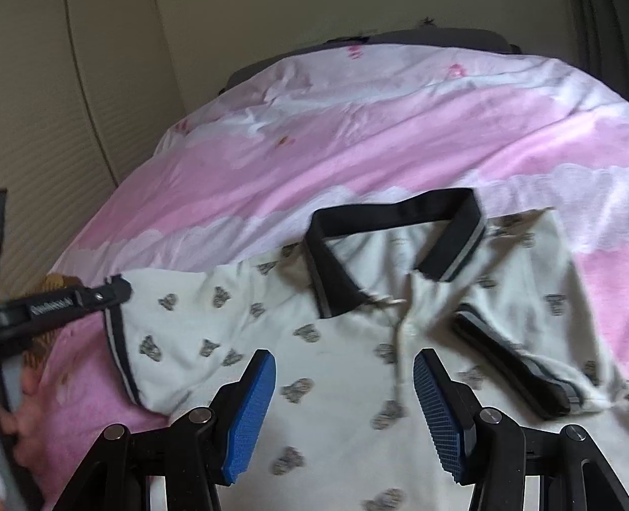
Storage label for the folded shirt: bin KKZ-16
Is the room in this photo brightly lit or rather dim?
The room is rather dim, with soft, muted light.

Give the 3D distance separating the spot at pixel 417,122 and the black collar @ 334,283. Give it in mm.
301mm.

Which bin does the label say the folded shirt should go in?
Bin KKZ-16

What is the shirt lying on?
The shirt is lying on a bed with a pink and white cover.

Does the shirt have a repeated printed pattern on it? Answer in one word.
Yes

